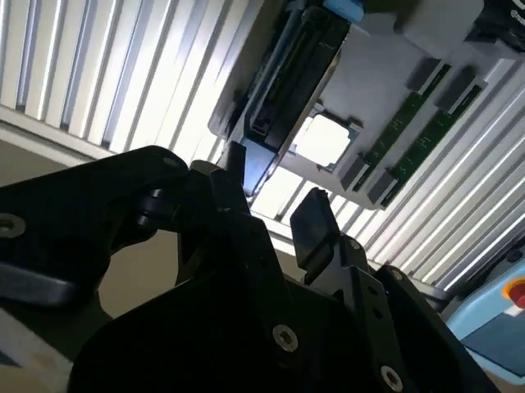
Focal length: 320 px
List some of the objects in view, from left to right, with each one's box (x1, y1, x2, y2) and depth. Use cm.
black rectangular electronic part: [253, 7, 349, 151]; 14.3 cm
black rectangular electronic part: [340, 155, 369, 191]; 31.8 cm
black rectangular electronic part: [367, 171, 397, 204]; 32.7 cm
green memory module: [381, 85, 482, 207]; 29.9 cm
black rectangular electronic part: [406, 57, 441, 94]; 28.1 cm
black rectangular electronic part: [436, 66, 476, 114]; 28.8 cm

